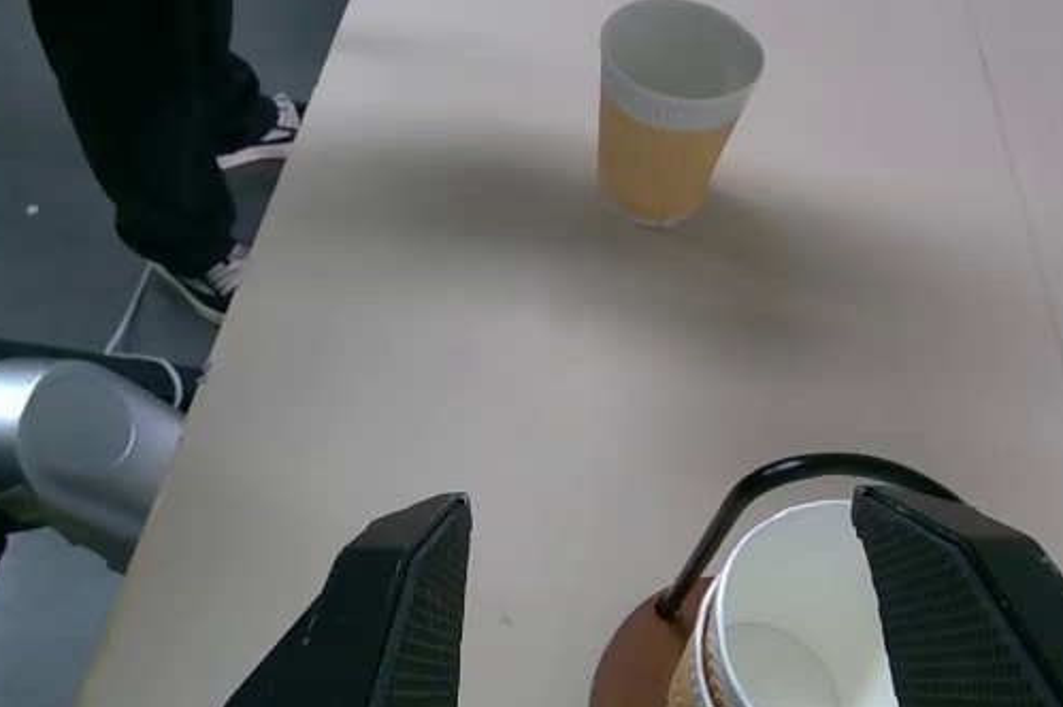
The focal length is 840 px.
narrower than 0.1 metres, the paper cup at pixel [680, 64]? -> yes
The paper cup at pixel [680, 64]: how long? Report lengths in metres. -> ~0.099 metres
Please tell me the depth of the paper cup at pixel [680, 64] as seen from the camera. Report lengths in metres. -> ~0.399 metres
